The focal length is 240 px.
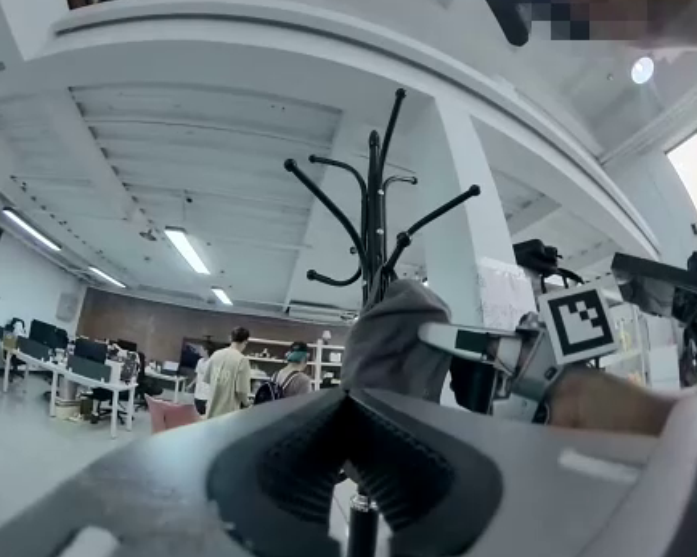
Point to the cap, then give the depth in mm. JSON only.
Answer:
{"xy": [397, 329], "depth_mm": 275}

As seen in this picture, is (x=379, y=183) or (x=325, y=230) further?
(x=325, y=230)

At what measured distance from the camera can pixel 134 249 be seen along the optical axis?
3076mm

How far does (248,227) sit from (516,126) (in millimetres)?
2583

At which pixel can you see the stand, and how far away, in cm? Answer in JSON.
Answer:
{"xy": [373, 199], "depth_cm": 47.5}

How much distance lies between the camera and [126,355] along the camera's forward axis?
255.8cm

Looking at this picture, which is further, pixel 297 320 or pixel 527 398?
pixel 297 320

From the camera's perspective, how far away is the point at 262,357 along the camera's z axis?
450.2cm

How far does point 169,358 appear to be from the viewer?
13.129ft

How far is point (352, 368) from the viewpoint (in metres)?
0.282

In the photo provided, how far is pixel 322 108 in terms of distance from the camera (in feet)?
4.178

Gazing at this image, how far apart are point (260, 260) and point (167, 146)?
1.999 m

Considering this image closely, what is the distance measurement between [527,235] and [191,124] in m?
3.228

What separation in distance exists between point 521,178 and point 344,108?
123.6 centimetres

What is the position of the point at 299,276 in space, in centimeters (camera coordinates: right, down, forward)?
(-71.7, -2.0, 349.8)

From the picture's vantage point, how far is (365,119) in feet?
3.649

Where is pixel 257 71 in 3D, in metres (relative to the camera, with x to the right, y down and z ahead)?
(-0.404, -0.934, 0.831)

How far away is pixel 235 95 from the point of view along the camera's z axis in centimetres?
115.2
